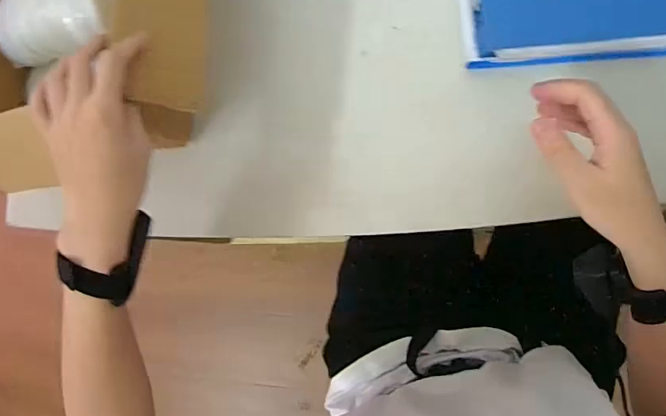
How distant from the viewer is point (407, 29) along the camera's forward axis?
1.523 feet

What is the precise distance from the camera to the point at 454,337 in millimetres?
546

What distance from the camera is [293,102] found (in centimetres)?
48.9

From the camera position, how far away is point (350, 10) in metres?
0.486

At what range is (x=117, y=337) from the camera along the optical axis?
359mm

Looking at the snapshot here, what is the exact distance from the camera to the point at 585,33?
1.300ft

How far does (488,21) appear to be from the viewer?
0.415 meters

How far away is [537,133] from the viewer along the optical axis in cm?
33.6

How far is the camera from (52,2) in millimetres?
359
